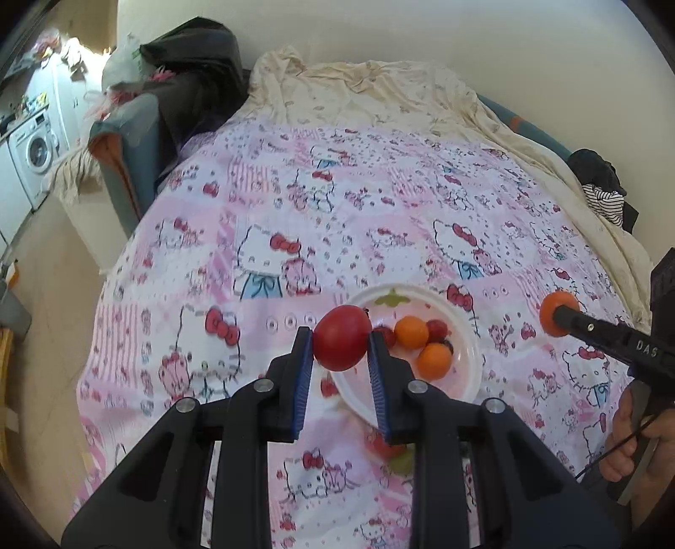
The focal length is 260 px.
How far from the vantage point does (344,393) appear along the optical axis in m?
0.237

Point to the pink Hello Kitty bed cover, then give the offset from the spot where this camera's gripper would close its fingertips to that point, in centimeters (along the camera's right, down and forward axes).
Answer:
(295, 254), offset (-5.9, -5.8, 22.0)

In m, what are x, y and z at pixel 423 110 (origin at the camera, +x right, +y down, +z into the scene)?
(0.400, -0.760, 1.019)

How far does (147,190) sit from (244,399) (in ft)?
1.490

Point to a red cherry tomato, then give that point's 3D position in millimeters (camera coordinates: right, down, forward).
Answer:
(437,328), at (123, 72, 306)

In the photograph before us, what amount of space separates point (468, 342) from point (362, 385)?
0.154 meters

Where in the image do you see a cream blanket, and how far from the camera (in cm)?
(380,93), 104.1 cm

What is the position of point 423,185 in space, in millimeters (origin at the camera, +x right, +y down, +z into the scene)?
(184, -187, 526)

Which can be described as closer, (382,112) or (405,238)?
(405,238)

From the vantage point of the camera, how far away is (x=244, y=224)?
14.52 inches

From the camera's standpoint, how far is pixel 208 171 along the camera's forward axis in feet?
1.223

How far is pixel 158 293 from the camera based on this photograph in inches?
9.96

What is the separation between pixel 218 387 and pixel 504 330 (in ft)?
1.289

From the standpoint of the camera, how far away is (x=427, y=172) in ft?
1.863

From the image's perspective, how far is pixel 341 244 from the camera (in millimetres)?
386

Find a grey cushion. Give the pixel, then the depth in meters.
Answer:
(144, 141), 0.308 meters

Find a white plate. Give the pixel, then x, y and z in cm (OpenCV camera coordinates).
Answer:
(473,368), at (16.9, 12.2, 28.1)

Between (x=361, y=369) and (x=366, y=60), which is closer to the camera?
(x=361, y=369)

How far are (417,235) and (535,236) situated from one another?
35.2 cm

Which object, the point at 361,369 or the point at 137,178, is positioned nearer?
the point at 361,369

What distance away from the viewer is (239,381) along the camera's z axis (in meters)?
0.244

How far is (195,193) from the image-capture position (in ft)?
1.143
